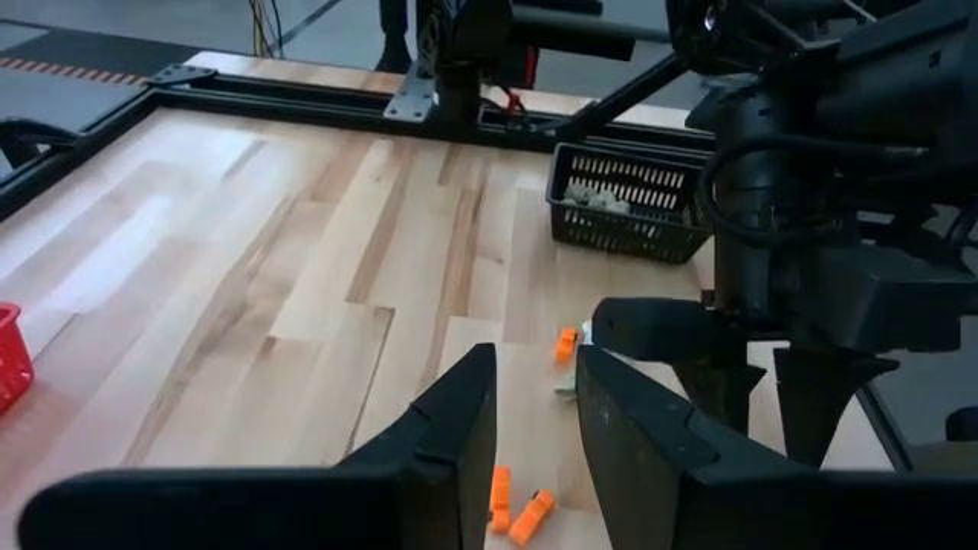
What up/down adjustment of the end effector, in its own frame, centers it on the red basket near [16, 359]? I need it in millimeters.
down by 94 mm
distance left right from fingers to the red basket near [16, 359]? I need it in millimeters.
left by 305 mm
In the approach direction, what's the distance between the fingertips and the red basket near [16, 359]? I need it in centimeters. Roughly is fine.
17 cm
